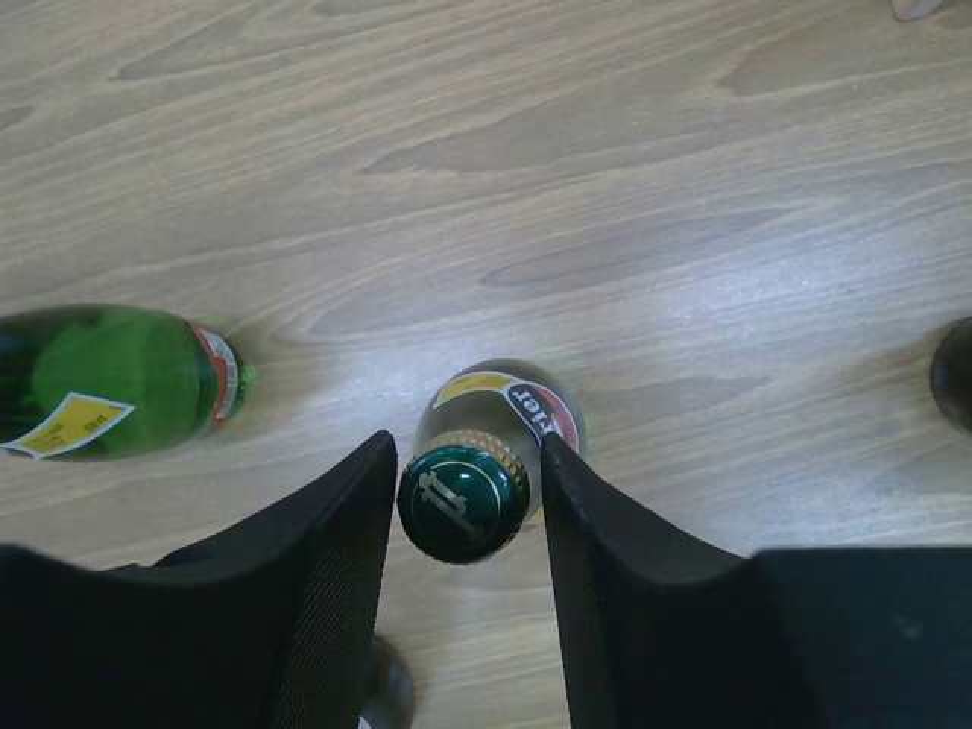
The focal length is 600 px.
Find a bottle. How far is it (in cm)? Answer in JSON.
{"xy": [99, 380], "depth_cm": 21.7}
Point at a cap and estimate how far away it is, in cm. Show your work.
Position in the image: (463, 494)
Opposite edges: (415, 544), (510, 450)
Size in the image = √((510 − 415)² + (544 − 450)²) = 134 px
Real size ≈ 2.8 cm
Distance from the camera = focal length × real size ÷ size in the image = 600 × 2.8 ÷ 134 = 12.5 cm
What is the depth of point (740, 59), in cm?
29.9
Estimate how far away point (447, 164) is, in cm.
31.3
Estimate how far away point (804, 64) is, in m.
0.296
